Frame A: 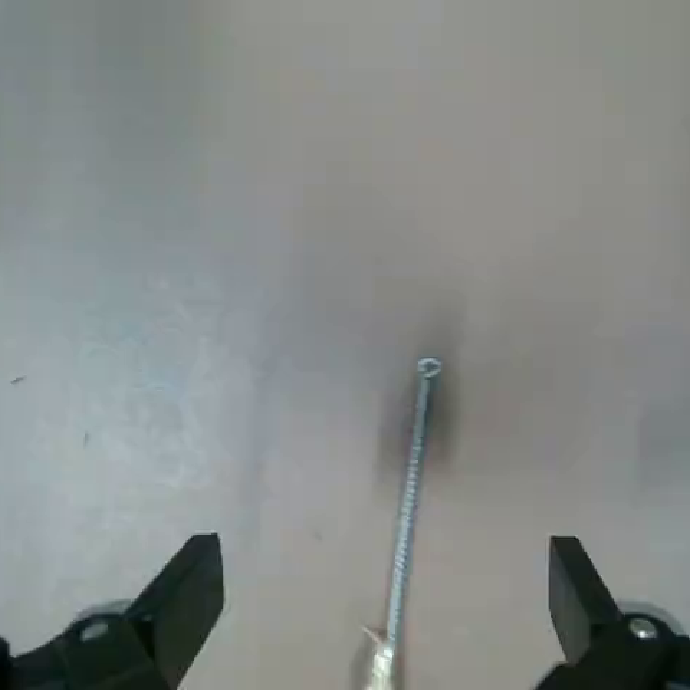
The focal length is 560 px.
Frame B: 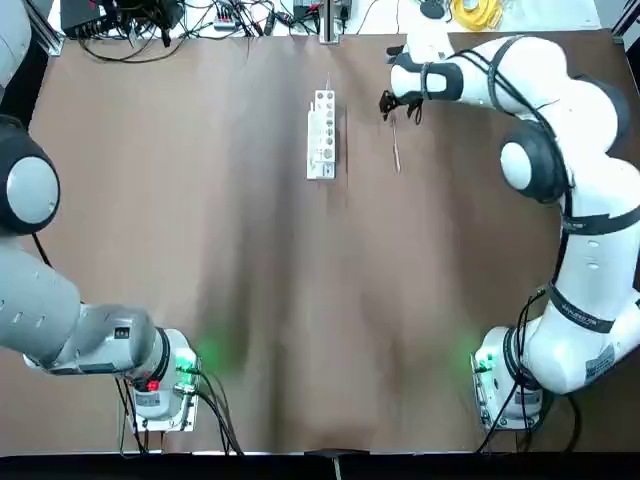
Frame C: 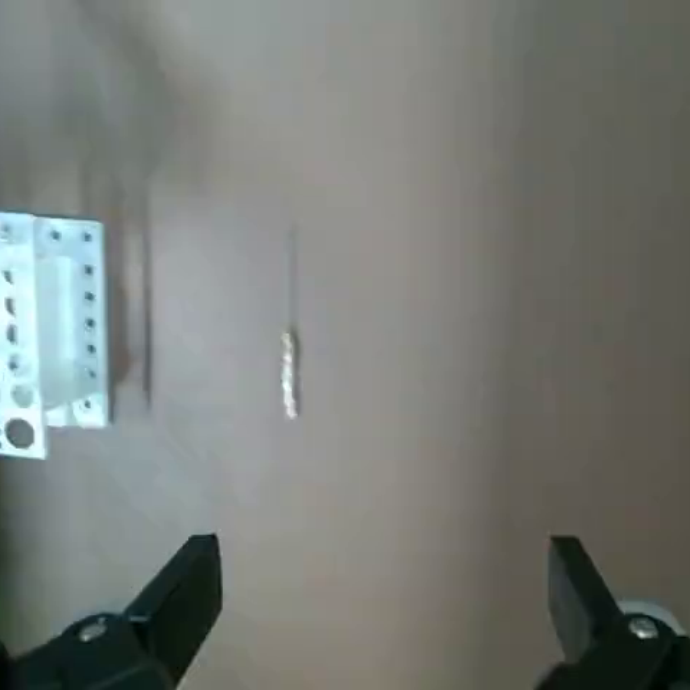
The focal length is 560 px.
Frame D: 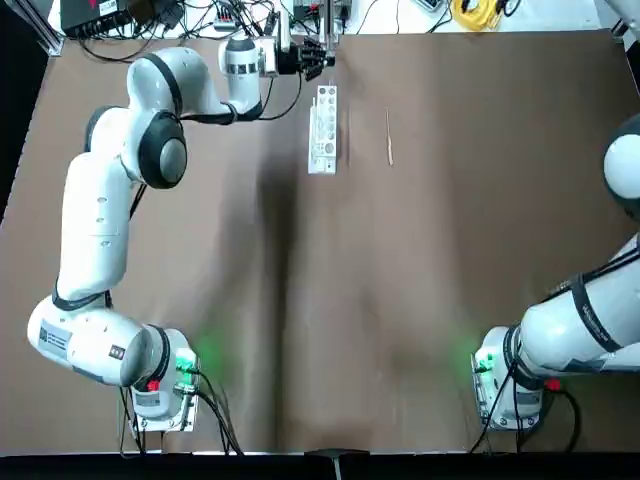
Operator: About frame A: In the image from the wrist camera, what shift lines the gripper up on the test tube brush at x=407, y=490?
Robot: 4 millimeters to the right; 0 millimeters up
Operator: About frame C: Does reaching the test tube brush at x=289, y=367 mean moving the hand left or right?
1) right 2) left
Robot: 2)
